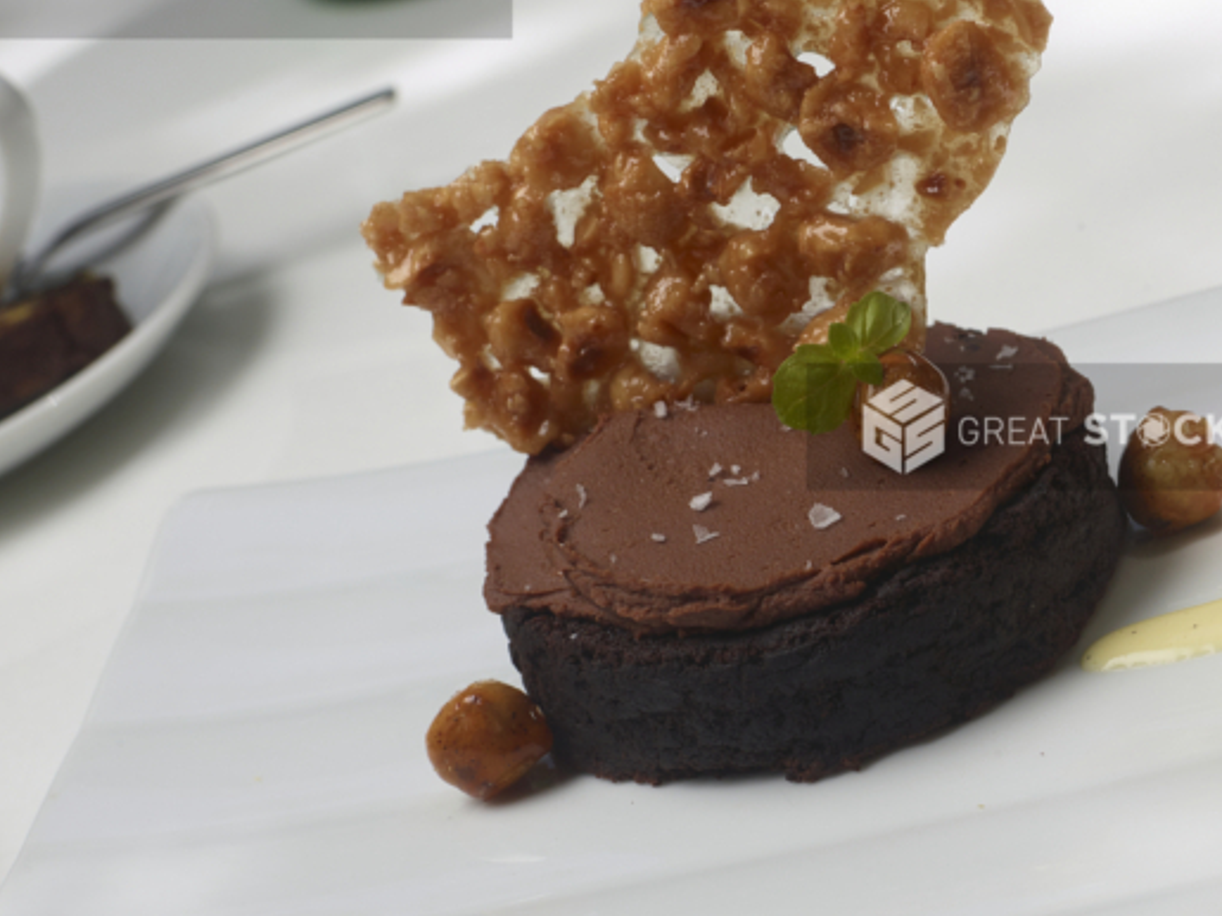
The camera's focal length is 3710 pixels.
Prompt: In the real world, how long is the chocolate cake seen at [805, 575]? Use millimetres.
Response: 71 mm.

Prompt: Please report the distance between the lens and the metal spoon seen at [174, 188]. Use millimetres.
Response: 585 mm.

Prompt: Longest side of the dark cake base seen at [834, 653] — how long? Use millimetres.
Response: 67 mm.

